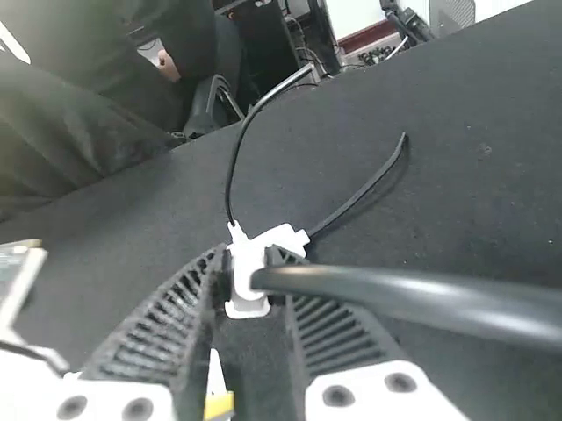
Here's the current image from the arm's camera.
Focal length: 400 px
Need the camera-distance difference: the point at (353,238) minus the white two-prong plug seen at (244,294). Use centimeters. No need to be exact. Answer in a sentence.
From the camera, the point at (353,238) is more distant than the white two-prong plug seen at (244,294) by 17 cm.

Need the camera-distance difference: the point at (312,160) minus the point at (493,167). Use centimeters. No need to be exact. Answer in a sentence.
From the camera, the point at (312,160) is more distant than the point at (493,167) by 8 cm.

Need the camera-distance difference: the point at (110,39) minus the point at (385,163). Use centimeters. No need to be exact. Answer in a sentence.
From the camera, the point at (110,39) is more distant than the point at (385,163) by 29 cm.

Can you estimate how far the point at (307,114) is from the white two-prong plug seen at (244,294) (centimeters)? No need to be exact. Answer in a sentence.
The vector from the white two-prong plug seen at (244,294) to the point at (307,114) has a length of 31 cm.

How far does the point at (215,136) lie from the point of view of this shot (centimeters)? No need to be exact. Answer in a sentence.
From where the picture was taken, the point at (215,136) is about 45 cm away.

What's the range from the camera to the point at (307,114) (centimeters)? No need to be exact. Answer in a sentence.
In camera coordinates, the point at (307,114) has a depth of 41 cm.

